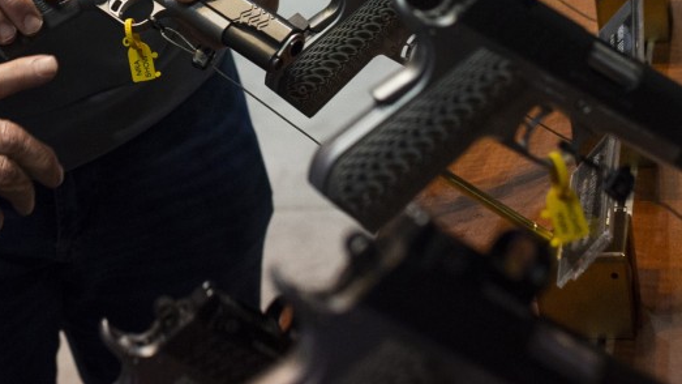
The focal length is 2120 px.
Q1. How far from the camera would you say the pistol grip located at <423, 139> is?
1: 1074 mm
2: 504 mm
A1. 1

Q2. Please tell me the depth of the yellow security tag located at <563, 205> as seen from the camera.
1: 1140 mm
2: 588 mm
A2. 1

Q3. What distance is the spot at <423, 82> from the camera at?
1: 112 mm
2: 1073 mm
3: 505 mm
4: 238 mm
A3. 2

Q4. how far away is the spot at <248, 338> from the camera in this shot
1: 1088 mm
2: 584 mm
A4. 1

